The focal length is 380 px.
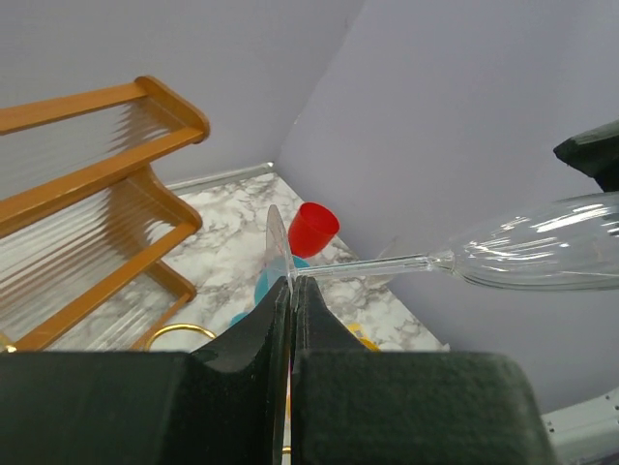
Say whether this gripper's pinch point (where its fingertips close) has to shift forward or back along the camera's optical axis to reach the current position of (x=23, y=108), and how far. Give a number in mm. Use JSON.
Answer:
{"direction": "forward", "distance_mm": 187}

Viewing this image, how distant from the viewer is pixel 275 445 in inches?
3.07

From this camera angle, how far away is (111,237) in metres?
0.585

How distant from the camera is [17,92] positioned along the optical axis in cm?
45.9

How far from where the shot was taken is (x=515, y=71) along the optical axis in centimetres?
70.0

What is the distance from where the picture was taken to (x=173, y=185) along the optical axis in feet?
2.636

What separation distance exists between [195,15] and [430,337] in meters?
0.798

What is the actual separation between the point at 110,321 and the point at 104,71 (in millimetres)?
352

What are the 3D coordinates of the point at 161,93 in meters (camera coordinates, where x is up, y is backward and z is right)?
(0.172, -0.451, -0.182)

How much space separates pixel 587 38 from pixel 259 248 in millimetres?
697

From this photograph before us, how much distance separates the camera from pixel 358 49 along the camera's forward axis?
0.855m

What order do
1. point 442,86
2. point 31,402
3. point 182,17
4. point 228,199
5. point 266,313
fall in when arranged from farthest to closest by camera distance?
point 228,199 → point 442,86 → point 182,17 → point 266,313 → point 31,402

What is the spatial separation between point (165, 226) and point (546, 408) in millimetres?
886

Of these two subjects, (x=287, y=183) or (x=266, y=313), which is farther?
(x=287, y=183)

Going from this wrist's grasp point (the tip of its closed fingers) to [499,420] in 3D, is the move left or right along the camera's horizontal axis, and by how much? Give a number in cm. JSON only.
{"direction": "right", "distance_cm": 2.2}

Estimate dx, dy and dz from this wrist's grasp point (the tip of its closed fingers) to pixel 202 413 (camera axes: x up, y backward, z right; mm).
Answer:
(0, 110, -4)

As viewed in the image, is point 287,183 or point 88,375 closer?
point 88,375

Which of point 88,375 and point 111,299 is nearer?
point 88,375

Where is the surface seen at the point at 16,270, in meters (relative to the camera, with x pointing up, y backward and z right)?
(-0.045, -0.512, -0.404)

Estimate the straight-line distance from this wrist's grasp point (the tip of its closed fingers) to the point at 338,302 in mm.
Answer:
679

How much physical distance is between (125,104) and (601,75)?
2.436ft

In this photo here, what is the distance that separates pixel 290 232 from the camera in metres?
0.700

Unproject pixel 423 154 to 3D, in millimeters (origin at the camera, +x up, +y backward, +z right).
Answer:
(184, -840, 244)

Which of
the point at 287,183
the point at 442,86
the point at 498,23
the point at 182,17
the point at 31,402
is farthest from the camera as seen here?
the point at 287,183

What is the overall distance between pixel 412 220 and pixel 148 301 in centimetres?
59.6

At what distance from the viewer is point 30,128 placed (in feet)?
1.104

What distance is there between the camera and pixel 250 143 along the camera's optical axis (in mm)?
922
